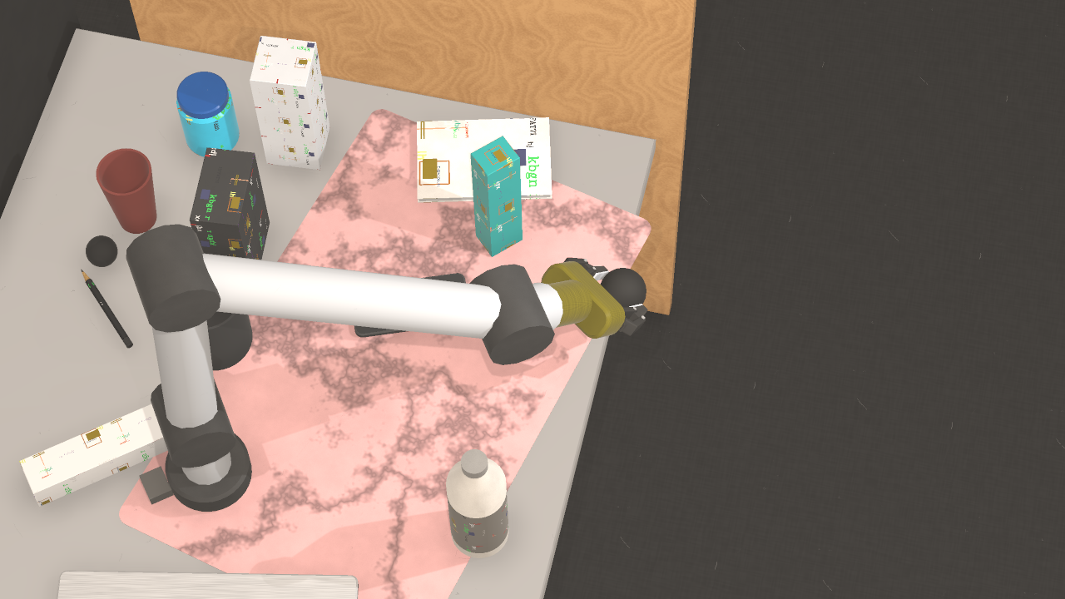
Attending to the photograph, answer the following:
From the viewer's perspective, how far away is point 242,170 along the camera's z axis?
9.382 ft

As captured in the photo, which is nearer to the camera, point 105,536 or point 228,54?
point 105,536

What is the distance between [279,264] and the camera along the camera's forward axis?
8.149ft

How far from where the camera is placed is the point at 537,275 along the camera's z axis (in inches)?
117.23

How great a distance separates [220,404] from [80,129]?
0.564 metres

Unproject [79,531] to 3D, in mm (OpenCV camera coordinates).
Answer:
(-538, 275, 2820)

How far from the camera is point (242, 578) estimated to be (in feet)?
9.103

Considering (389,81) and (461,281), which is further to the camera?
(389,81)

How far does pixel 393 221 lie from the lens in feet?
9.902

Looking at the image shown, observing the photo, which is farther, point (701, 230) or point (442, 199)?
point (701, 230)

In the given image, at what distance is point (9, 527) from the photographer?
2823 mm

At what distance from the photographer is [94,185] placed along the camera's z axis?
3.050 m

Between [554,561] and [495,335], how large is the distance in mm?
1156

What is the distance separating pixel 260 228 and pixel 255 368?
17.9 cm

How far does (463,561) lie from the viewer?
9.168ft

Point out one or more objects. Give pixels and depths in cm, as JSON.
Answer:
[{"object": "jar", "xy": [207, 112], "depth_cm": 297.7}, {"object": "block", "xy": [156, 485], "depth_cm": 283.0}]

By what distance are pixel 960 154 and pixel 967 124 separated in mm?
62

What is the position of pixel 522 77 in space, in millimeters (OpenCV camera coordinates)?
(-14, -315, 3368)
